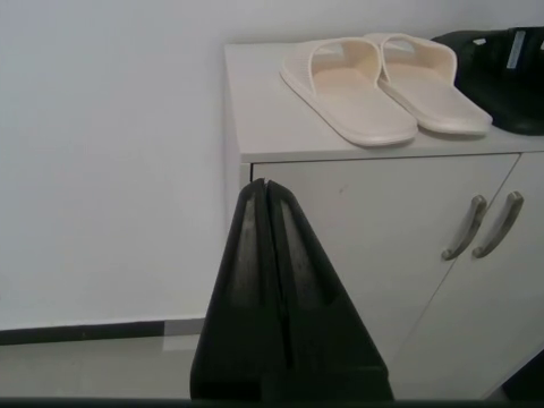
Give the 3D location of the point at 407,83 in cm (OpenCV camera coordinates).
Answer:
(12.1, -10.9, 35.3)

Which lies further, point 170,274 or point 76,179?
point 170,274

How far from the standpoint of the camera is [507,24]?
0.525m

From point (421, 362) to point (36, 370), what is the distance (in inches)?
30.88

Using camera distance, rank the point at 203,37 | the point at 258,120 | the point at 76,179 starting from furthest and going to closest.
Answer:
the point at 76,179 → the point at 203,37 → the point at 258,120

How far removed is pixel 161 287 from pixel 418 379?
0.499 meters

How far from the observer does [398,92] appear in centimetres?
33.8

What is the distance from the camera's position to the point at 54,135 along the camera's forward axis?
50.9cm

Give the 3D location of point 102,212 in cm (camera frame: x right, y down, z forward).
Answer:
(-29.0, 1.5, 60.8)

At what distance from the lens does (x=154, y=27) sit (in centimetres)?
44.9

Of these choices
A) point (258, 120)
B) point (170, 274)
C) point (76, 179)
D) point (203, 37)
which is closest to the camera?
point (258, 120)

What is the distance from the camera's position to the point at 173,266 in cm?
72.0

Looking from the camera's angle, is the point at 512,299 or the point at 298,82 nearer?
the point at 298,82

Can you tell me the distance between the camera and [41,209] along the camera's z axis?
58.5cm

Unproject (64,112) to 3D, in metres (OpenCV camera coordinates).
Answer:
(-0.290, -0.127, 0.491)

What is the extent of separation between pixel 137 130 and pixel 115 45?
0.389ft

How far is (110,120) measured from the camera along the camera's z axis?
51.0cm

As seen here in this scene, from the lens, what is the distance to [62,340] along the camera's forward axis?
81.8 centimetres

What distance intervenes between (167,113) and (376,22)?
304 millimetres

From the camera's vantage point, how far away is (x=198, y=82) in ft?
1.632

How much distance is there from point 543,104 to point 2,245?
782 mm

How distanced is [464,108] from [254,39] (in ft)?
0.900

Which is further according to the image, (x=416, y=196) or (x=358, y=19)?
(x=358, y=19)
